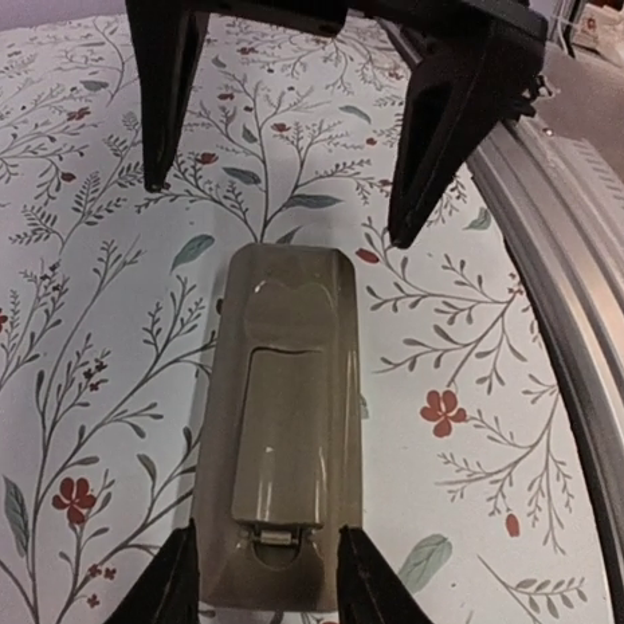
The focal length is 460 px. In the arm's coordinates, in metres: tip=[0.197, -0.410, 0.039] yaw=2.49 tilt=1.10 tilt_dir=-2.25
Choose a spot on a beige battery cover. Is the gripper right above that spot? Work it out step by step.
Beige battery cover: at (278, 469)
Where the gripper would land: (266, 555)
Gap right in the image ~ 0.003 m
Gap up in the image ~ 0.022 m
Image right, in the arm's axes = (cos(yaw), sin(yaw)) = (cos(2.49), sin(2.49)) = (-0.795, 0.606)
Image up, in the arm's axes = (-sin(yaw), cos(yaw)) = (-0.606, -0.795)
Move = gap right * image right + gap up * image up = 0.003 * (-0.795, 0.606) + 0.022 * (-0.606, -0.795) = (-0.016, -0.016) m
New position = tip + move = (0.197, -0.410) + (-0.016, -0.016) = (0.181, -0.426) m
Distance to move = sqrt((-0.016)**2 + (-0.016)**2) = 0.023 m
Lined up (within 0.02 m)? 0.023 >= 0.02, so no
